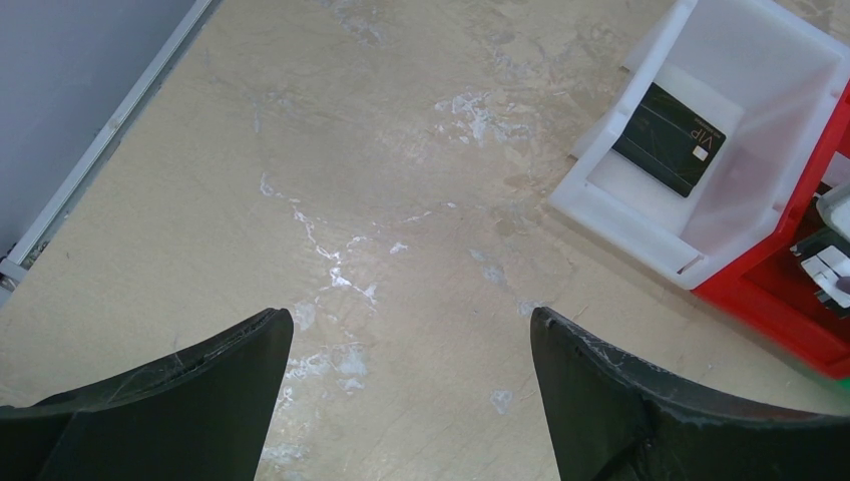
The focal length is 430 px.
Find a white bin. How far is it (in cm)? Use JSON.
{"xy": [742, 60], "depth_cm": 32.1}
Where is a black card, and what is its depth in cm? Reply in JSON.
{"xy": [671, 142], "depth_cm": 33.9}
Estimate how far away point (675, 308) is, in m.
0.328
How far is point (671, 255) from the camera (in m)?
0.299
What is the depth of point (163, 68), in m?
0.341
